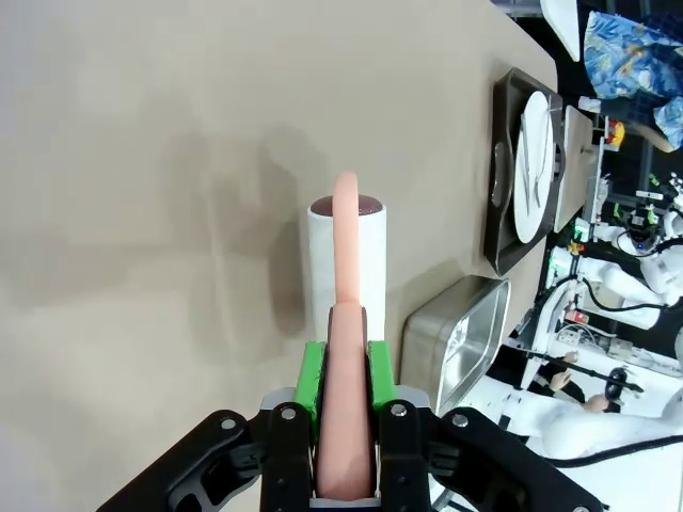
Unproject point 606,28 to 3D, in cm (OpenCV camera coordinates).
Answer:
(103.3, -90.7, 104.8)

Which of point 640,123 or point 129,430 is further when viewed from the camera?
point 640,123

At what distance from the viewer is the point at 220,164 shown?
188 mm

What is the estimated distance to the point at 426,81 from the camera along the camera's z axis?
1.027 feet

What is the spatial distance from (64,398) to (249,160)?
6.13 inches

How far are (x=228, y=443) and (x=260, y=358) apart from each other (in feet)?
0.479

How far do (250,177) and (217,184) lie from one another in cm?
2.1

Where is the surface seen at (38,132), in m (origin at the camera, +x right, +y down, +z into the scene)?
(-0.121, -0.052, 0.116)

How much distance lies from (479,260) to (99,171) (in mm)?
470

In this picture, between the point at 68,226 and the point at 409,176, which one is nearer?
the point at 68,226

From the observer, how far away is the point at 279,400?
0.392 ft

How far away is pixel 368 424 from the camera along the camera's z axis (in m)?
0.114

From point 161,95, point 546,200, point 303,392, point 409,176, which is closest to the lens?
point 303,392

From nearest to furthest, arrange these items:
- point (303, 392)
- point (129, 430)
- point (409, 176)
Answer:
point (303, 392) < point (129, 430) < point (409, 176)

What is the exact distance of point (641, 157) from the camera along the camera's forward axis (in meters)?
2.944

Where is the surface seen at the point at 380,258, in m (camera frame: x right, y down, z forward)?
(0.021, -0.002, 0.204)

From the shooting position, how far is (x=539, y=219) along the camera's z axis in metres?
0.650

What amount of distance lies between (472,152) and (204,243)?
0.333m

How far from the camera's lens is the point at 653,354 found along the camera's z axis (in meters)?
3.242

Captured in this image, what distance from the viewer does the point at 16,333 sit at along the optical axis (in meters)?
0.123

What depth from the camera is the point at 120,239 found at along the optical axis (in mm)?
156

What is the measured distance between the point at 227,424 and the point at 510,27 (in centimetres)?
59.0

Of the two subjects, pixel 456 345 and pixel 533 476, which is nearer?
pixel 533 476
